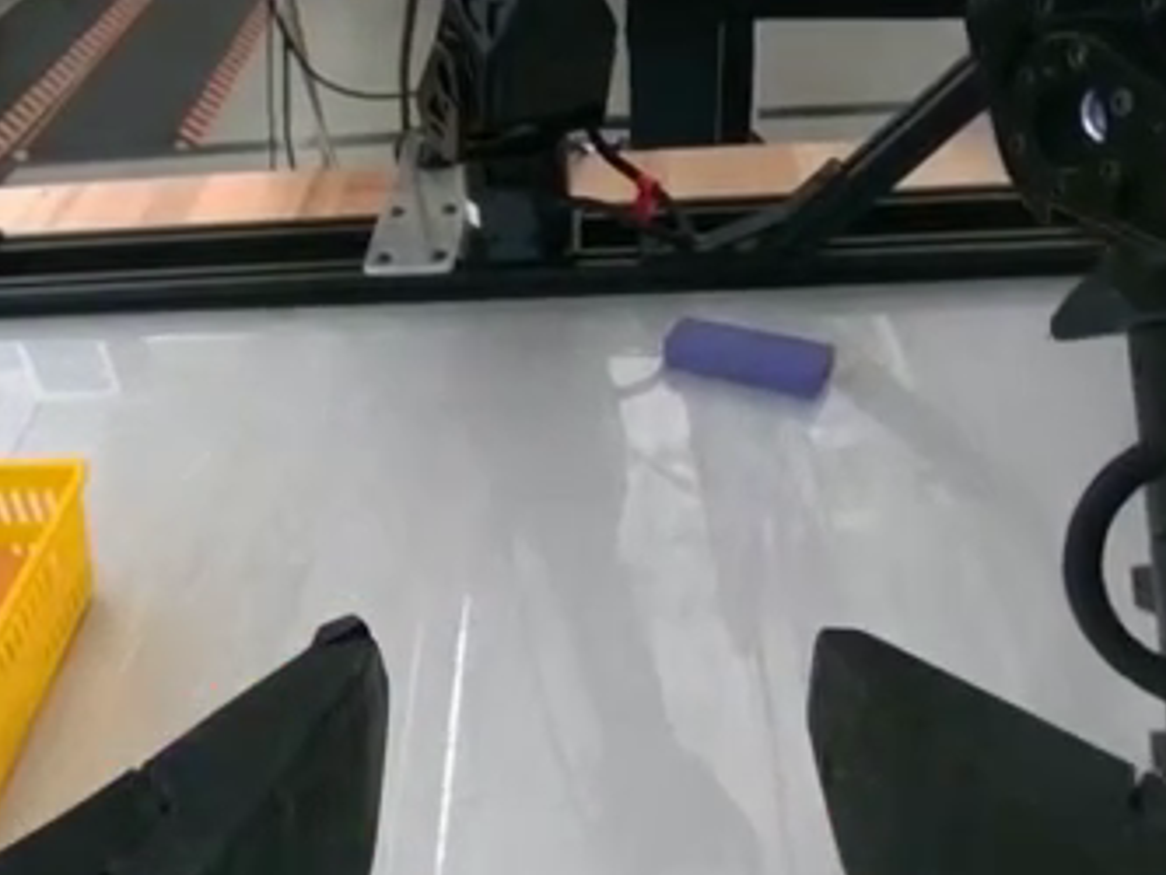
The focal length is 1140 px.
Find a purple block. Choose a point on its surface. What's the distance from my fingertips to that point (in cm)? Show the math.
Where the fingertips would meet: at (605, 674), depth ≈ 11.0 cm
Purple block: at (744, 362), depth ≈ 53.8 cm
Ahead = object depth - fingertip depth = 53.8 - 11.0 = 42.8 cm
Right of the fingertips ≈ 10.5 cm
Down from the fingertips ≈ -7.3 cm
Total distance = sqrt(ahead^2 + right^2 + down^2) = sqrt(42.8^2 + 10.5^2 + (-7.3)^2) = 44.7 cm
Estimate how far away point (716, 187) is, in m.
0.697
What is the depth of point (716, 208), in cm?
66.1
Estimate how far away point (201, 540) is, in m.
0.493
